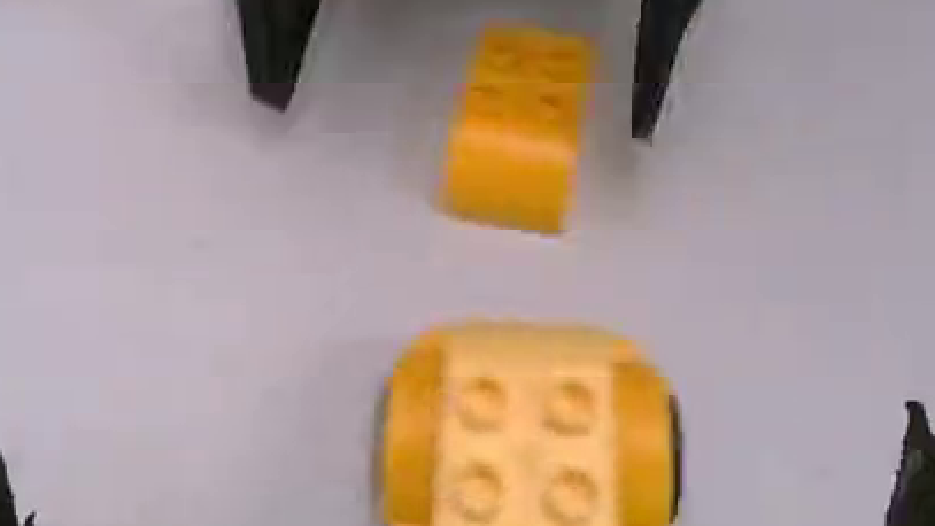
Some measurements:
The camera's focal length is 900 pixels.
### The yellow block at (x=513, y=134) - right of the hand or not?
yes

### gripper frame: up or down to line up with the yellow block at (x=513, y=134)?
The gripper should go down.

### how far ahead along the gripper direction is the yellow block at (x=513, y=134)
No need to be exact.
Around 0.14 m forward.

